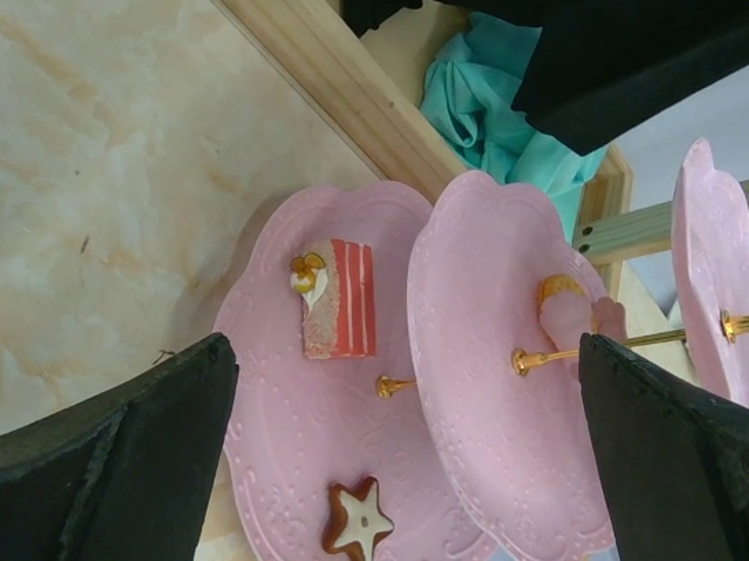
**Which vertical direction in the frame gets the star over to the pink cake slice?**
up

**width of the pink cake slice less than 0.02 metres?**
no

